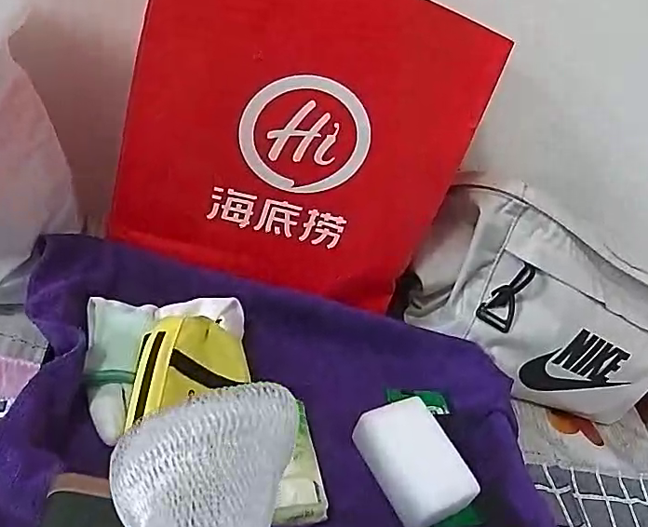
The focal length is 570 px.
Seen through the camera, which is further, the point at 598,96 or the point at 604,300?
the point at 598,96

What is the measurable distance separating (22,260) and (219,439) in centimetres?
30.2

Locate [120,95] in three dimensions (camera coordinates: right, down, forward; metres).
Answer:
(-0.156, -0.147, 0.441)

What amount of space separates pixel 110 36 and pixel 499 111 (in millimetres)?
343

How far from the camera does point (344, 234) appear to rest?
1.373ft

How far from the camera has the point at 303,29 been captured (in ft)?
1.10

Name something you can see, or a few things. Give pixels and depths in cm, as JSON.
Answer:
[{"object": "purple towel", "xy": [393, 355], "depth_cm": 45.6}]

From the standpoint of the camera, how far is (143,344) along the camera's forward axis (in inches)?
12.12

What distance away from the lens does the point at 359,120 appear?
37.3 cm

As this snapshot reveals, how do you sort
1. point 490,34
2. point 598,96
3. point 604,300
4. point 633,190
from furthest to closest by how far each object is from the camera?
point 633,190
point 598,96
point 604,300
point 490,34

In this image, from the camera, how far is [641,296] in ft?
1.66

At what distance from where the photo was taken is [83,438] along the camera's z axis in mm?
285

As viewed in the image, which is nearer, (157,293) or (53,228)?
(53,228)

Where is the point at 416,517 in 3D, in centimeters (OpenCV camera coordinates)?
(6.0, 14.7, 31.8)

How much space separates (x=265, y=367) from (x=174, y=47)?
226 millimetres

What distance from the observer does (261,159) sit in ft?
1.25

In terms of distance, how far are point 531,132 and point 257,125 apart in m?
0.30

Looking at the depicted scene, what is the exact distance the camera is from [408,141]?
0.39 metres
